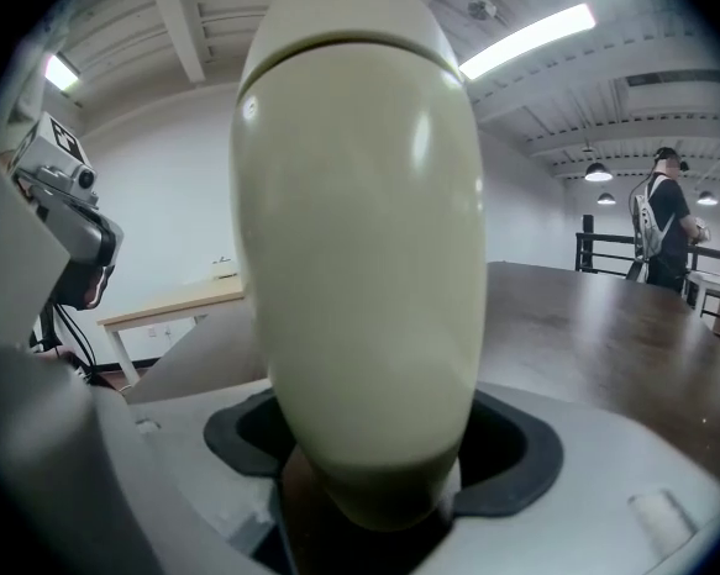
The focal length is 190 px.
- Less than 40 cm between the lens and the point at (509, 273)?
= no
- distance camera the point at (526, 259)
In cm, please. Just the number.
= 281.6
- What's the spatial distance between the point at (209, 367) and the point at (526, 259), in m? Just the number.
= 4.371
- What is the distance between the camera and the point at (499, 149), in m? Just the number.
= 2.140
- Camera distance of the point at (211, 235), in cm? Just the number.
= 136.6
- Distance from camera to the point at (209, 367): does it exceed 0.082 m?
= yes
